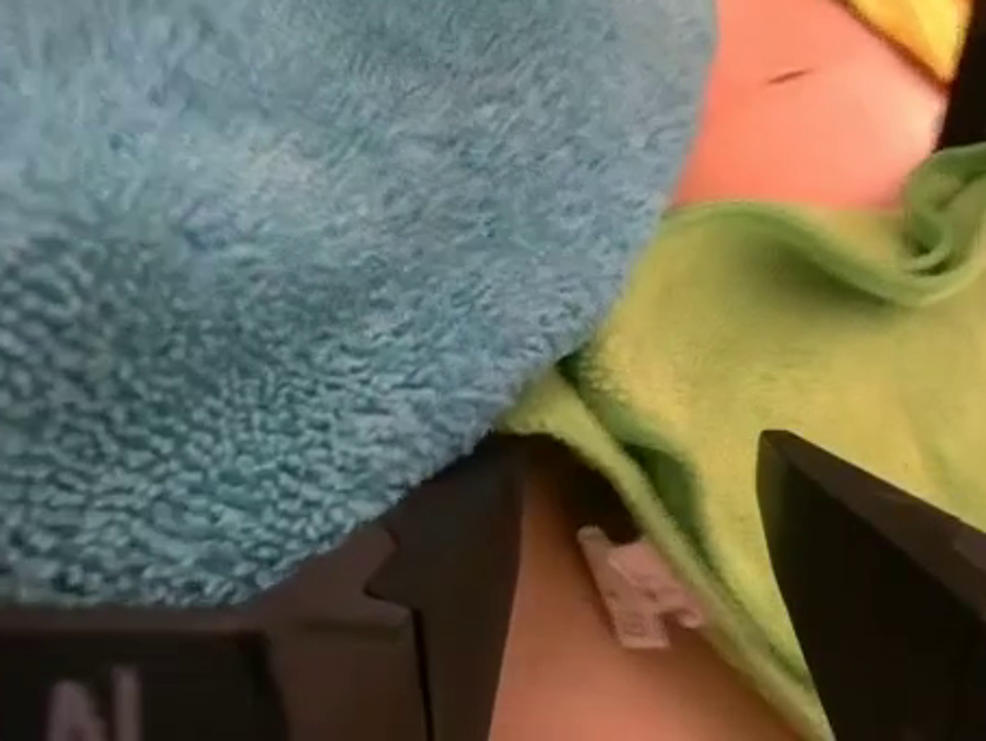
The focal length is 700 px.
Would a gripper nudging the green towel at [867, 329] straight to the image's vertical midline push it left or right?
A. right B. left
B.
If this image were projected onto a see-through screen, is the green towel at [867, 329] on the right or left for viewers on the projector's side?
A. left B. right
B.
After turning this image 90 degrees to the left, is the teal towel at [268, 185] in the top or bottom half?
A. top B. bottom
B.
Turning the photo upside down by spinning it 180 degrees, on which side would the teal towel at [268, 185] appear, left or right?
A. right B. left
A.
